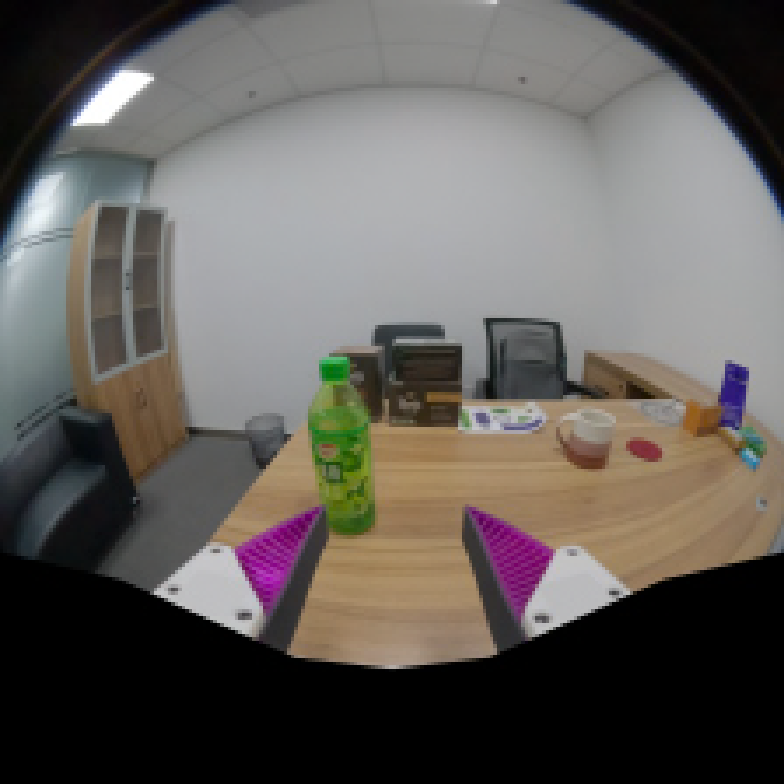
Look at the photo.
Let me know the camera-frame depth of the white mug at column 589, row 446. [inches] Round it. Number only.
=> 16
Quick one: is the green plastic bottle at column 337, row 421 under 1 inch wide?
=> No
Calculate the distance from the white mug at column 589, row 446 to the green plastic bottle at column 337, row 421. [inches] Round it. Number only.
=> 15
